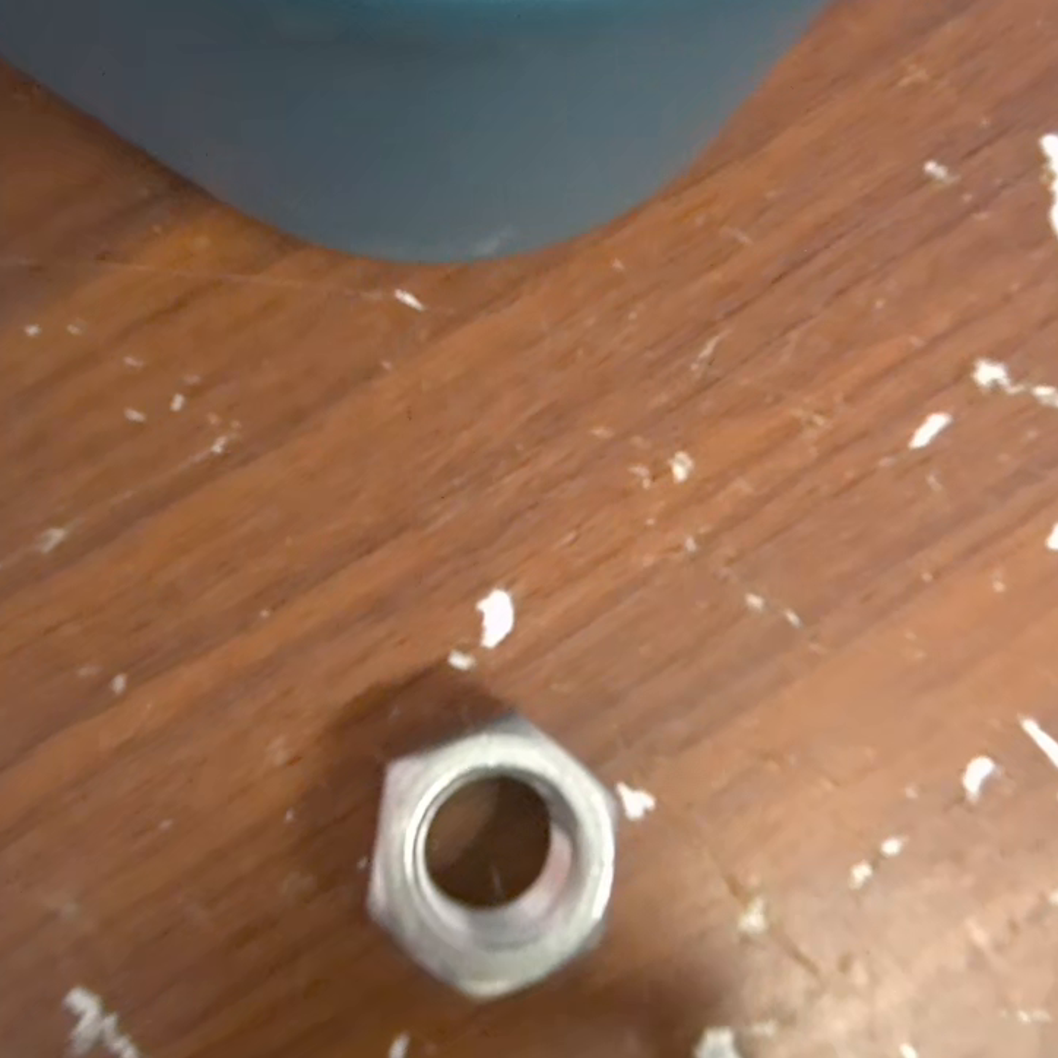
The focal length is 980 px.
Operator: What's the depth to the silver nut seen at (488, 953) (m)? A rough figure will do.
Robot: 0.10 m
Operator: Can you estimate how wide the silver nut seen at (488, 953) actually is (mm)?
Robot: 24 mm
